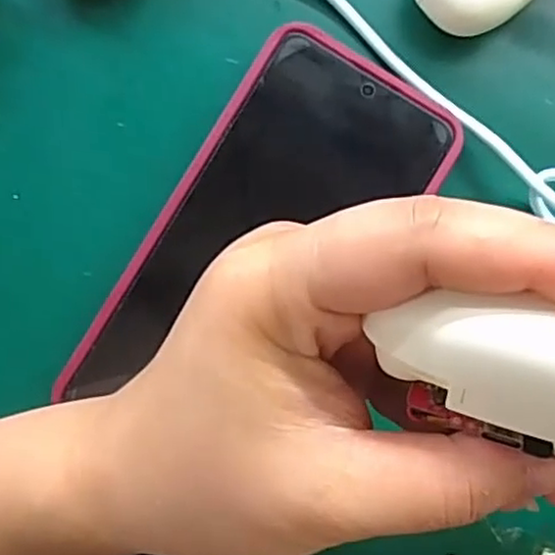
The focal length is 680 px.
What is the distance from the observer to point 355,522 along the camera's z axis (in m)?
0.144

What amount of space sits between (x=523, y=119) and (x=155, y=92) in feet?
0.466

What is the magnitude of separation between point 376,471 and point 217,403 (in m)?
0.037

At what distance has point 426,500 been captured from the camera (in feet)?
0.469

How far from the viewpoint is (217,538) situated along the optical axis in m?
0.152

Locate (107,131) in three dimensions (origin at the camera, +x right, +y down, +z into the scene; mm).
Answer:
(-64, -55, 259)

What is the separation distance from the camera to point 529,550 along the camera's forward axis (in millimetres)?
258

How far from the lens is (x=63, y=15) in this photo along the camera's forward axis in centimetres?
26.2

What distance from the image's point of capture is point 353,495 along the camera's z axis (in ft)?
0.472

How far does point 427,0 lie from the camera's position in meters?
0.247

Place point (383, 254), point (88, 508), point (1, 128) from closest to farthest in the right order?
point (383, 254) → point (88, 508) → point (1, 128)

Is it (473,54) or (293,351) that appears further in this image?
(473,54)

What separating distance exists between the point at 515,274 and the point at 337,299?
3.3 cm

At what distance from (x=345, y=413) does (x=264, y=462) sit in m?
0.021

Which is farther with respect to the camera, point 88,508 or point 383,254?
point 88,508

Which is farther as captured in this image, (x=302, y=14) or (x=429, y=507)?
(x=302, y=14)

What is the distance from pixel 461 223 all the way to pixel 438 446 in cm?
5.1

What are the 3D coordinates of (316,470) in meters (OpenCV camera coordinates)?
(0.008, 0.041, 0.145)

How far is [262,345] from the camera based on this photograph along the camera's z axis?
142mm

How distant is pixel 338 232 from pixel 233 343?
0.032 m

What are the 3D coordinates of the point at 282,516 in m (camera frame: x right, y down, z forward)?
(0.001, 0.051, 0.145)

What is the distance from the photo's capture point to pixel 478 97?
26.7 centimetres

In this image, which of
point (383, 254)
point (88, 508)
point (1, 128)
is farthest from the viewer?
point (1, 128)
